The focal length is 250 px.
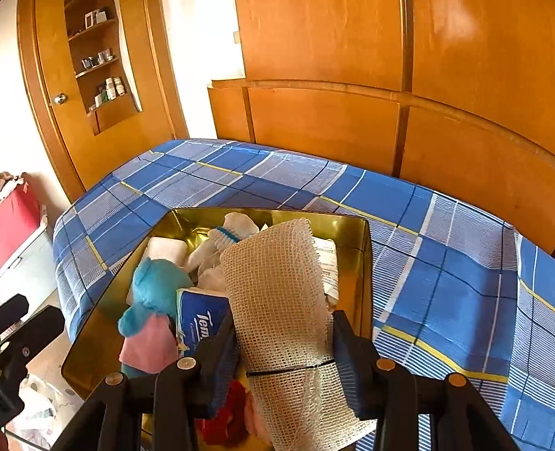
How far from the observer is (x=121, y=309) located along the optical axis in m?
0.25

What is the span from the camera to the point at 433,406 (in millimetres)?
53

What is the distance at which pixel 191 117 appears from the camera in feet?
5.48

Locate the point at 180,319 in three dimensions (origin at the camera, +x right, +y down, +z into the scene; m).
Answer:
(-0.087, 0.082, 0.200)

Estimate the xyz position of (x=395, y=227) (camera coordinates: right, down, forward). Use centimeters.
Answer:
(16.6, 0.0, 32.5)

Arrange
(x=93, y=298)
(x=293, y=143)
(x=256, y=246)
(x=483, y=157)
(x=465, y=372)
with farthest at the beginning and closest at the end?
1. (x=293, y=143)
2. (x=483, y=157)
3. (x=93, y=298)
4. (x=465, y=372)
5. (x=256, y=246)

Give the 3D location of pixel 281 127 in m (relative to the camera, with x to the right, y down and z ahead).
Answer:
(0.007, -0.233, 0.566)

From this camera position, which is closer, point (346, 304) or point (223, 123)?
point (346, 304)

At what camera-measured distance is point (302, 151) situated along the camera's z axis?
22.23 inches

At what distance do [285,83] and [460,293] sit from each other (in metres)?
0.50

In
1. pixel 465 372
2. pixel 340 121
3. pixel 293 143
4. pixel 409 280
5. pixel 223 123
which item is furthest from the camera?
pixel 223 123

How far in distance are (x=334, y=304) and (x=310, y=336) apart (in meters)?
0.15

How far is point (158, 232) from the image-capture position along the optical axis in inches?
12.61

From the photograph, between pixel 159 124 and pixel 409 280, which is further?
pixel 159 124

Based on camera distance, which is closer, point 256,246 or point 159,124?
point 256,246

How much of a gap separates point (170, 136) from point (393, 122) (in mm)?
1748

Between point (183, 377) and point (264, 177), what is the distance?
1.418ft

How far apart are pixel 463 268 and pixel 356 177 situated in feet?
0.79

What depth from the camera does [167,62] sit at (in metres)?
1.40

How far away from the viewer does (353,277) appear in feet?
0.89

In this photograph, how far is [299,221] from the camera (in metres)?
0.12

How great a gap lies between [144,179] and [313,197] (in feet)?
1.43

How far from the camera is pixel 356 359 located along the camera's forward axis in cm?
7.6
